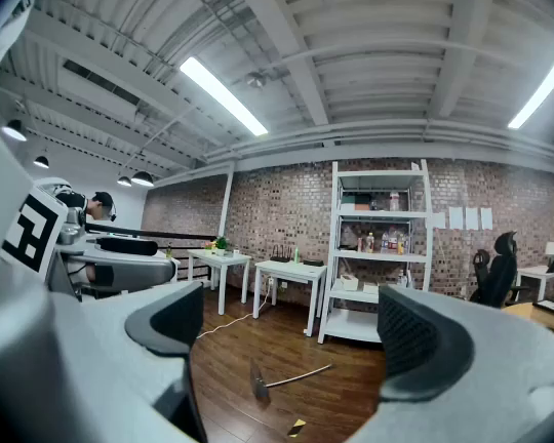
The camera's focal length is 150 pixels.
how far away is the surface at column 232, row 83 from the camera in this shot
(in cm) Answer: Approximately 149.6 centimeters.
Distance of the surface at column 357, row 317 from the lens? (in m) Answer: Approximately 1.617 meters.
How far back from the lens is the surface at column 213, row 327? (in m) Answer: Approximately 1.545 meters.
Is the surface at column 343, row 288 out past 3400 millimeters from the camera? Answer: No.
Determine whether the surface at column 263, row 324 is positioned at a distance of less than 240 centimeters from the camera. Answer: Yes.
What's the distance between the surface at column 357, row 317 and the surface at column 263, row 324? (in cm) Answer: Approximately 116.0 centimeters.
